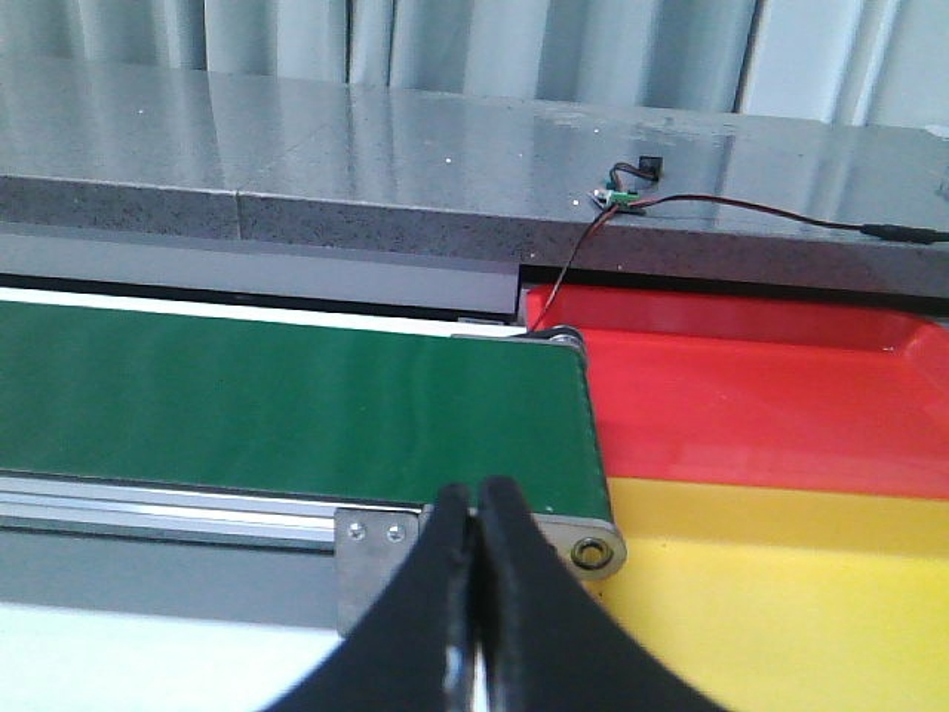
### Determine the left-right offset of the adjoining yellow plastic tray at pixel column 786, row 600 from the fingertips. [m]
Right 0.145 m

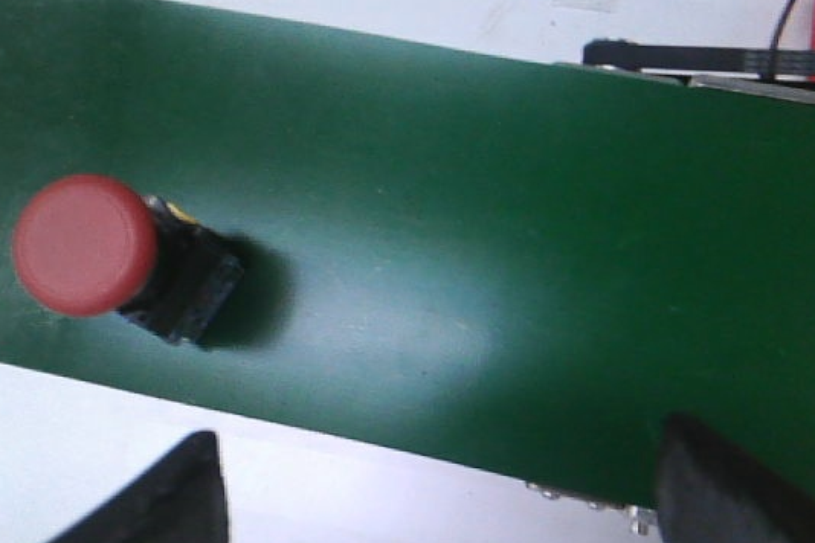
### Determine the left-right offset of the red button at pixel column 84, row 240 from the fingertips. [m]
Left 0.096 m

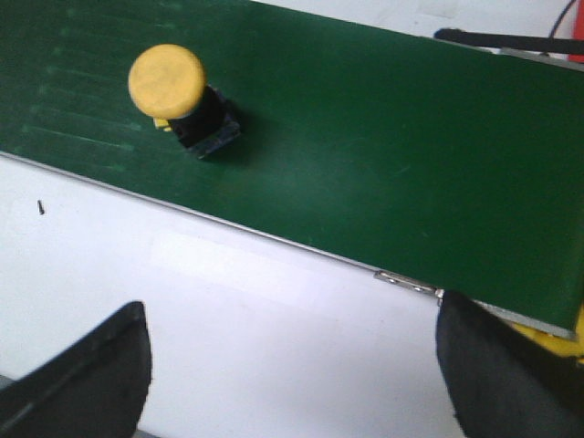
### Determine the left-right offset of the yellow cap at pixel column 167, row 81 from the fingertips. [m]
Left 0.065 m

